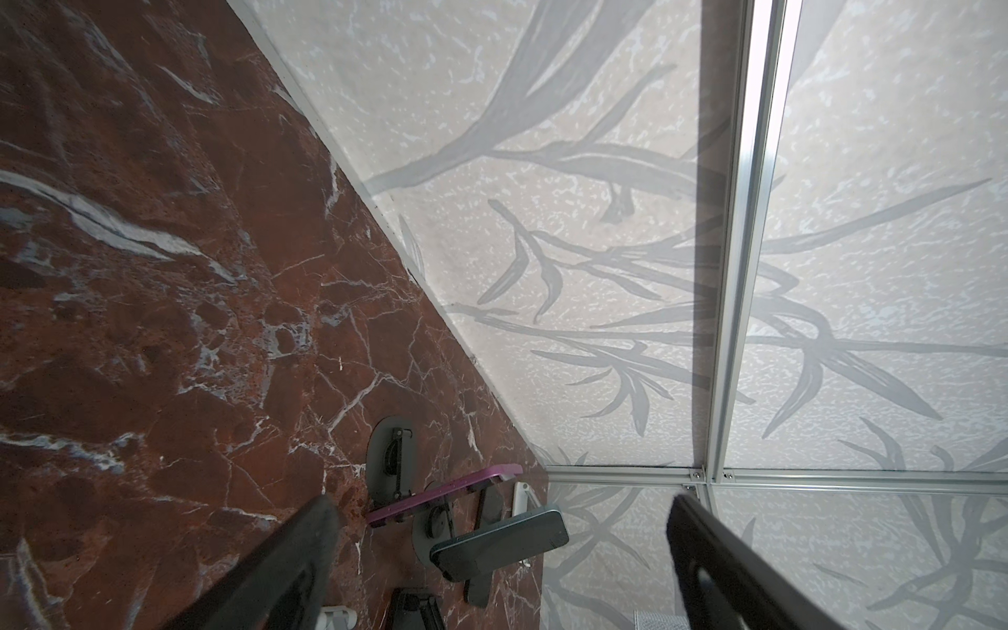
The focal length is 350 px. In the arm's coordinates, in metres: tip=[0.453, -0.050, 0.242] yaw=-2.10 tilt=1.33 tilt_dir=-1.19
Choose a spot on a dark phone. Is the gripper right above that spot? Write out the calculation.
Dark phone: pixel (523, 536)
Spot straight below the gripper: (58, 505)
Gap right in the image ≈ 0.322 m
Gap up in the image ≈ -0.045 m
Image right, in the arm's axes = (cos(yaw), sin(yaw)) = (cos(-2.10), sin(-2.10)) = (-0.505, -0.863)
Image up, in the arm's axes = (-sin(yaw), cos(yaw)) = (0.863, -0.505)
Move = gap right × image right + gap up × image up = 0.322 × (-0.505, -0.863) + (-0.045) × (0.863, -0.505) = (-0.201, -0.255) m
Target = tip + move = (0.453, -0.050) + (-0.201, -0.255) = (0.252, -0.305) m
Distance to move = √((-0.201)² + (-0.255)²) = 0.325 m
Lined up (within 0.02 m)? 0.325 ≥ 0.02, so no
